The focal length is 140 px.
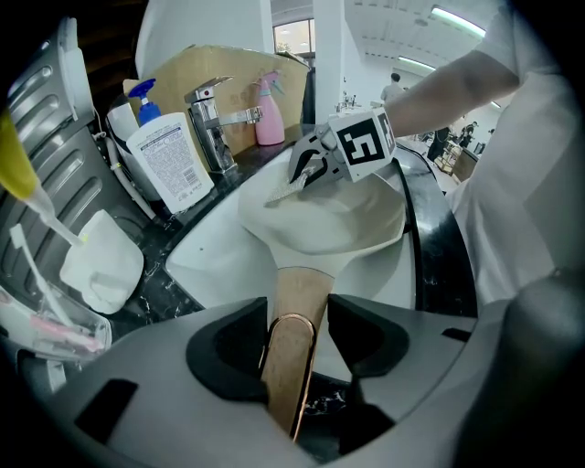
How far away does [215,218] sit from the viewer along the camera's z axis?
22.3cm

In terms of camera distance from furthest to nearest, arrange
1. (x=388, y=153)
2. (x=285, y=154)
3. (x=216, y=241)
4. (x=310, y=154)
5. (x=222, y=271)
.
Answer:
(x=285, y=154), (x=310, y=154), (x=216, y=241), (x=222, y=271), (x=388, y=153)

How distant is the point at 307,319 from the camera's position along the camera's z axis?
0.280 feet

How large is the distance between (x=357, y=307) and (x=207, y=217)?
24.1cm

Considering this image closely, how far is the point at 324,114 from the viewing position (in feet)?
3.838

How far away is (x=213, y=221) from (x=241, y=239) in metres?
0.072

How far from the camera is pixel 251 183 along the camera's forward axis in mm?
265

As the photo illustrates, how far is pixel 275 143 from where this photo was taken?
14.44 inches

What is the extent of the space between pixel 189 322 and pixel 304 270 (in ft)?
0.326

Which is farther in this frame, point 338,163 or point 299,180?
point 299,180

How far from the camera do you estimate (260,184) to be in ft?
0.883

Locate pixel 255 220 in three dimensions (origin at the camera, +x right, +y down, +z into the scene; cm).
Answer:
(-5.7, -1.6, 20.3)

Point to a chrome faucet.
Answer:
[215, 127]

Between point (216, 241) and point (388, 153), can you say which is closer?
point (388, 153)

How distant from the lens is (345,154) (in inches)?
6.64

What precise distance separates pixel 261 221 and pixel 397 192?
241mm

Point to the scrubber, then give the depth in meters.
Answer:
[281,194], 0.259 meters

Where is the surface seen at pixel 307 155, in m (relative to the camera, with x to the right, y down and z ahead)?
(0.026, -0.140, 0.237)

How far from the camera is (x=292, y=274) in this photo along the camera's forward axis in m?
0.125
